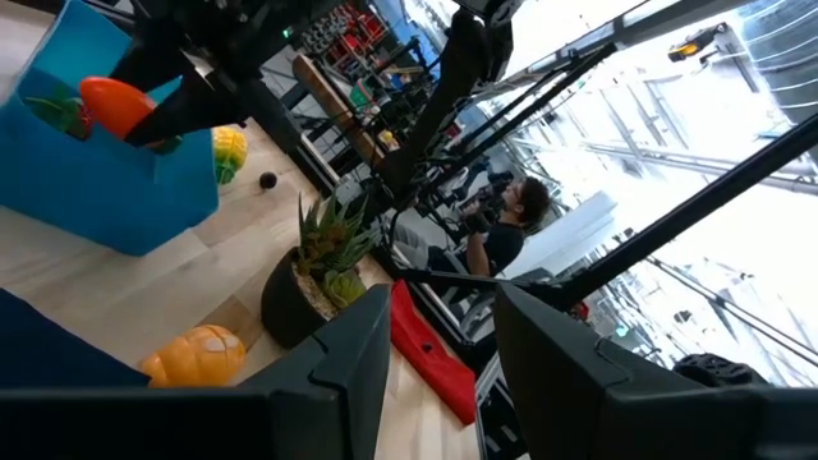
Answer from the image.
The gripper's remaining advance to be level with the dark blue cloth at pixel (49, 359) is 7.4 cm.
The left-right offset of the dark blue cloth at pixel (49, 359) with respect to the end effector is 19.2 cm to the left.
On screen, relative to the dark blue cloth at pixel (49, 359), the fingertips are higher.
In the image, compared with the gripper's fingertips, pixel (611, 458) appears lower.
